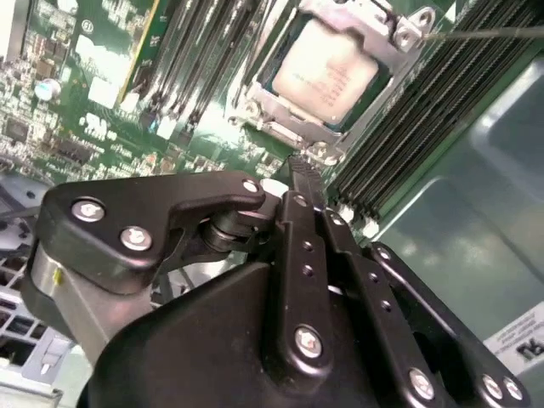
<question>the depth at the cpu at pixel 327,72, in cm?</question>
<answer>16.8cm</answer>
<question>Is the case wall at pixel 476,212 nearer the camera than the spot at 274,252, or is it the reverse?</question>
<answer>the spot at 274,252</answer>
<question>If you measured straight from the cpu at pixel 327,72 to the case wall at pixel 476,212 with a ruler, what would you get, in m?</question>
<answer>0.102m</answer>
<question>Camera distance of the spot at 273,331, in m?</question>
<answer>0.064m</answer>
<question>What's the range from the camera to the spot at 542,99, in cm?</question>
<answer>16.4cm</answer>
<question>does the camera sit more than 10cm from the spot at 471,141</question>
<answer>yes</answer>
